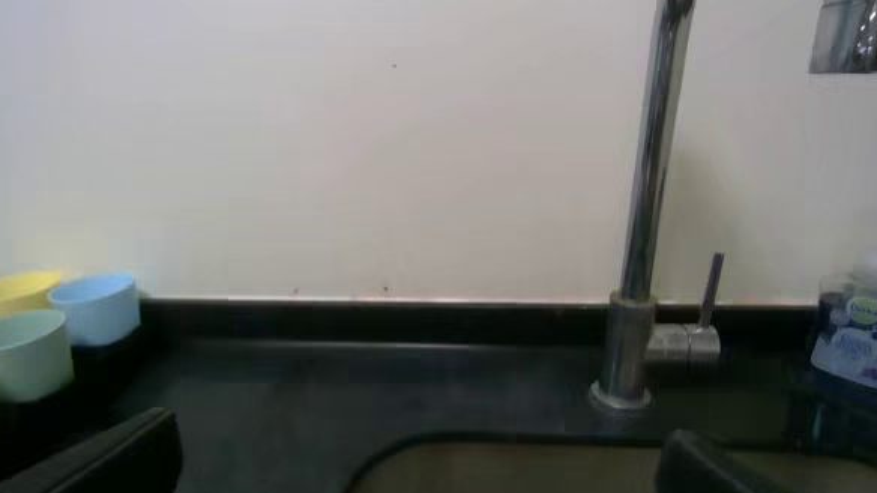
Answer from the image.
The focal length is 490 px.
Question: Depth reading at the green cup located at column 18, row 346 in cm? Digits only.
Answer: 38

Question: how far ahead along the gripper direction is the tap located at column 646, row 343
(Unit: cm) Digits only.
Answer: 26

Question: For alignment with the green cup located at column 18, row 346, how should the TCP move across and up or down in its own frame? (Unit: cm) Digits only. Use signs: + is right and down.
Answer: -32, +16

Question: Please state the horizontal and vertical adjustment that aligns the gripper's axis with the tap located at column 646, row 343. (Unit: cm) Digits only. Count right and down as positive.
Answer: +18, +16

